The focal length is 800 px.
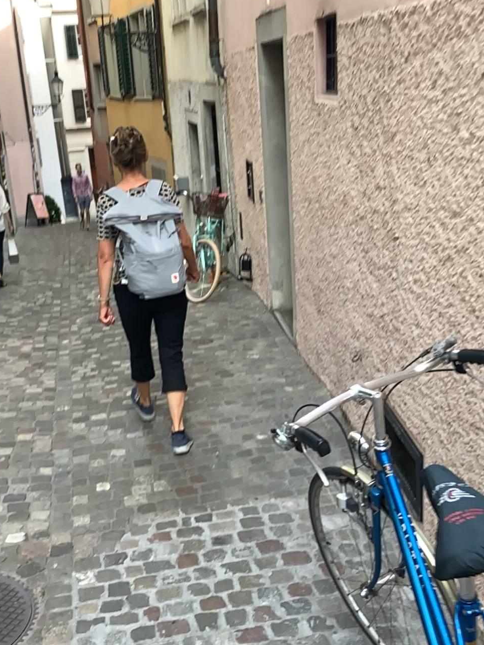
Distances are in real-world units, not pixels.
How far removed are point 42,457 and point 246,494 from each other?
1.20 metres

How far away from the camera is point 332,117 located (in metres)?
3.83

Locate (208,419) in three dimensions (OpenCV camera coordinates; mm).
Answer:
(-188, 542, 4476)

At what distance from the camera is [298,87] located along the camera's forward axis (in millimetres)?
4658

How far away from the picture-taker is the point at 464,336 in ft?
7.56

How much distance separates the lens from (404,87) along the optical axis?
9.04ft

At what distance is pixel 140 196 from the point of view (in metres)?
3.79

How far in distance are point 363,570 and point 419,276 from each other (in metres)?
1.04

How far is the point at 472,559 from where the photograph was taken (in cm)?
114

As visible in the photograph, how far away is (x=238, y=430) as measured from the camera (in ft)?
14.0

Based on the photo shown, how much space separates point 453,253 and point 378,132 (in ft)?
3.05

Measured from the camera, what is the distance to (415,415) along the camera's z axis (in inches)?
115

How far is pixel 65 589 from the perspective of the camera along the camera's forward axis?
9.25 ft

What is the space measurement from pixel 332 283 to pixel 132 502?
4.88 feet

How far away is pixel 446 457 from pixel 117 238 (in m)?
1.88

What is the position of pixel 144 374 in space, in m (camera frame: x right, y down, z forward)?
(-0.51, 0.27, 4.19)

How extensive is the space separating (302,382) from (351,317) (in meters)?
1.24

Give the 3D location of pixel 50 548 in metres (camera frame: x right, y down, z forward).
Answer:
(-0.76, 0.89, 3.14)
